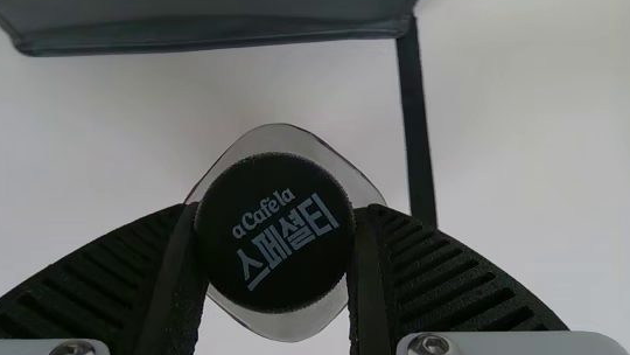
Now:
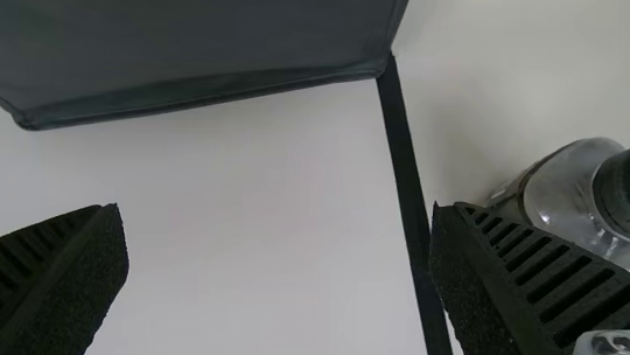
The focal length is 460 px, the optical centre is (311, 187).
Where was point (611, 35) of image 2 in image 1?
out of view
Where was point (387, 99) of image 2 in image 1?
[404, 63]
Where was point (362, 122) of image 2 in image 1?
[376, 83]
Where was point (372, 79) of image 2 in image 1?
[391, 40]
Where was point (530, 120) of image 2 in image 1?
[547, 100]
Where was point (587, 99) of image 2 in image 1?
[606, 85]
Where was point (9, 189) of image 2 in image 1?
out of view
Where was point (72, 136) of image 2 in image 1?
[71, 67]
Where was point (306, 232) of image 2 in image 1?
hidden
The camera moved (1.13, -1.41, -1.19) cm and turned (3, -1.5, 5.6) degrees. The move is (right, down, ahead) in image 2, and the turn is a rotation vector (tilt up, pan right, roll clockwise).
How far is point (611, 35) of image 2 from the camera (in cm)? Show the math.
Match in image 1: out of view, so can't triangulate
Estimated depth ≈ 38.7 cm
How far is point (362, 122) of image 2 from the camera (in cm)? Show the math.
Match in image 1: (376, 83)
Lens distortion: small
With the camera's turn undone = (376, 83) rotated by (-3, 1.5, -5.6) degrees = (378, 101)
Disparity in y = 101 − 122 = -21 px
Pixels from centre = 101 − 187 = -86 px
Depth = (focal length × move down − pixels from centre × move ahead) ÷ disparity = (460 × (-1.41) − (-86) × (-1.19)) ÷ (-21) = (-648.6 − 102.34) ÷ (-21) = -750.94 ÷ (-21) = 35.8 cm
